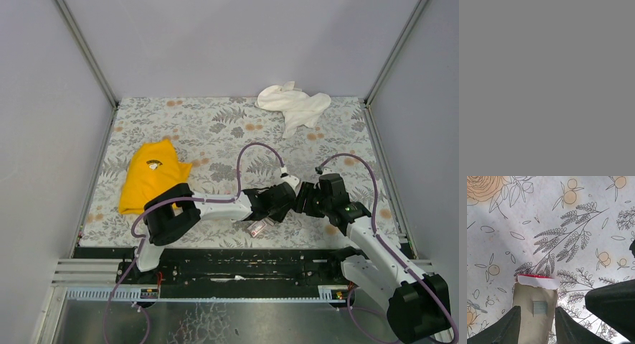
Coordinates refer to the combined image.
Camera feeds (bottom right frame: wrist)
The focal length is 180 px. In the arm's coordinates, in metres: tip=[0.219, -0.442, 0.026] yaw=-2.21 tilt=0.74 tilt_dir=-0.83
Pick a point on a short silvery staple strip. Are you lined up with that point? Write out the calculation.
Short silvery staple strip: at (540, 307)
Where the gripper would land if lowered vertically: (534, 306)
Error right in the image ≈ 0.006 m
Error up in the image ≈ -0.001 m
Image right, in the arm's axes = (cos(yaw), sin(yaw)) = (cos(-2.21), sin(-2.21)) = (-0.597, -0.803)
Image up, in the arm's axes = (-sin(yaw), cos(yaw)) = (0.803, -0.597)
Move = error right × image right + error up × image up = 0.006 × (-0.597, -0.803) + (-0.001) × (0.803, -0.597) = (-0.004, -0.004) m
Goal = tip + move = (0.219, -0.442) + (-0.004, -0.004) = (0.215, -0.446) m
Distance to move = √((-0.004)² + (-0.004)²) = 0.006 m
Lined up (within 0.02 m)? 0.006 < 0.02, so yes
